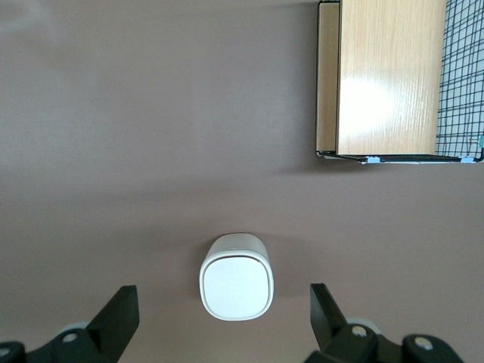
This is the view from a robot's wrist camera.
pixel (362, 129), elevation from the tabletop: 146 mm
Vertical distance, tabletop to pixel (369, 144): 147 mm
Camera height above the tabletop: 616 mm
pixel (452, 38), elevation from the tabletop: 161 mm
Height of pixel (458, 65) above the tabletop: 178 mm
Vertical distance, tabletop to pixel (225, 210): 0 mm
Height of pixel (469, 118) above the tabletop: 208 mm
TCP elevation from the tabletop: 470 mm
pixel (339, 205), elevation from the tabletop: 0 mm
